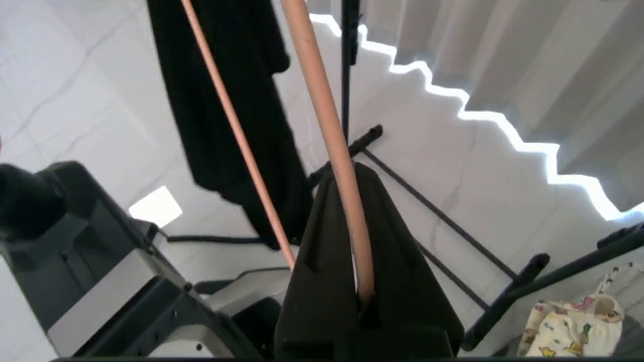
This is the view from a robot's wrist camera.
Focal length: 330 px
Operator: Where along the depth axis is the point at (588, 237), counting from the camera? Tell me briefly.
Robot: 105.8 centimetres or so.
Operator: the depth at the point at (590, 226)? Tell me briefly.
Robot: About 107.3 centimetres from the camera.
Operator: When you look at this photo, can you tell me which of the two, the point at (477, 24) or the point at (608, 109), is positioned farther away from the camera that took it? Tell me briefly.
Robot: The point at (477, 24), by depth.
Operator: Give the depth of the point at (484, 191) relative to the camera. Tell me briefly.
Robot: The point at (484, 191) sits about 116.4 centimetres away.
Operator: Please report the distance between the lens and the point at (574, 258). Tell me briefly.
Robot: Its depth is about 103.0 centimetres.
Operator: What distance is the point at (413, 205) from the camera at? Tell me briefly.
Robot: Its depth is about 115.8 centimetres.
